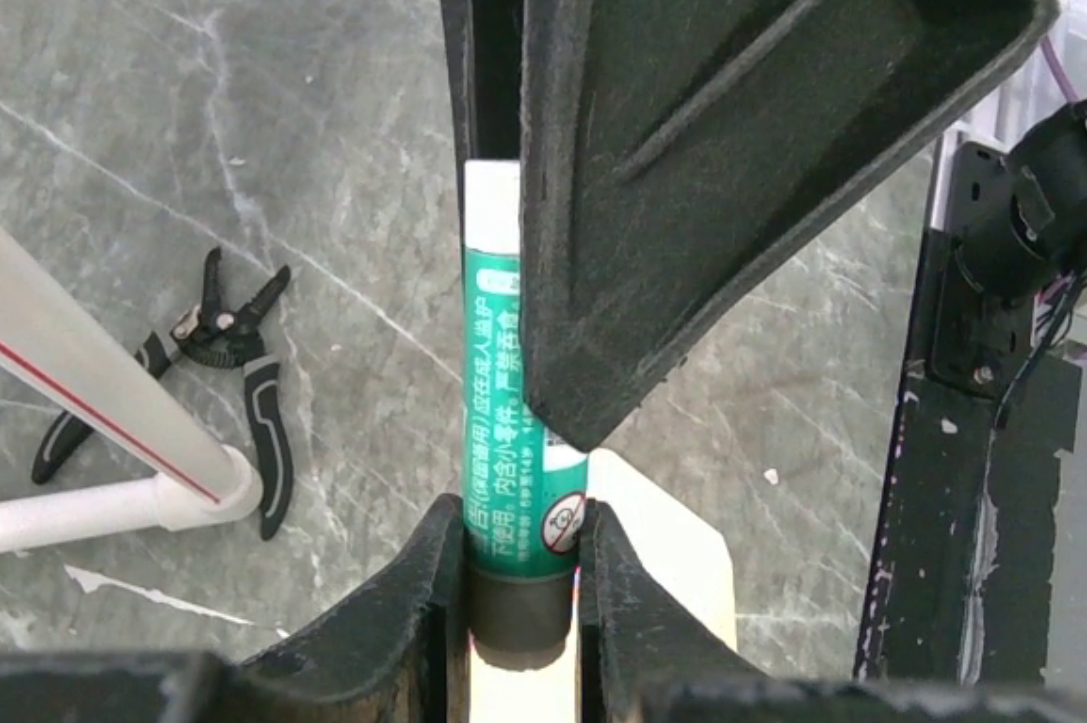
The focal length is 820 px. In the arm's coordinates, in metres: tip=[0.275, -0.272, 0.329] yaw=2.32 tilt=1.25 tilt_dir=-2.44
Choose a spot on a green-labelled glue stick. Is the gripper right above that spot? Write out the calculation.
Green-labelled glue stick: at (522, 469)
Where the gripper would land: (535, 512)
Gap right in the image ≈ -0.005 m
Gap up in the image ≈ -0.002 m
Image right, in the arm's axes = (cos(yaw), sin(yaw)) = (cos(2.32), sin(2.32)) = (-0.681, 0.732)
Image up, in the arm's axes = (-sin(yaw), cos(yaw)) = (-0.732, -0.681)
Move = gap right × image right + gap up × image up = -0.005 × (-0.681, 0.732) + (-0.002) × (-0.732, -0.681) = (0.005, -0.002) m
Target = tip + move = (0.275, -0.272) + (0.005, -0.002) = (0.280, -0.274) m
Distance to move = √(0.005² + (-0.002)²) = 0.005 m
Lined up (within 0.02 m)? 0.005 < 0.02, so yes
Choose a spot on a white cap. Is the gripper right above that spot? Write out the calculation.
White cap: at (490, 215)
Where the gripper would land: (535, 512)
Gap right in the image ≈ -0.012 m
Gap up in the image ≈ 0.026 m
Image right, in the arm's axes = (cos(yaw), sin(yaw)) = (cos(2.32), sin(2.32)) = (-0.681, 0.732)
Image up, in the arm's axes = (-sin(yaw), cos(yaw)) = (-0.732, -0.681)
Move = gap right × image right + gap up × image up = -0.012 × (-0.681, 0.732) + 0.026 × (-0.732, -0.681) = (-0.011, -0.026) m
Target = tip + move = (0.275, -0.272) + (-0.011, -0.026) = (0.264, -0.298) m
Distance to move = √((-0.011)² + (-0.026)²) = 0.028 m
Lined up (within 0.02 m)? 0.028 ≥ 0.02, so no
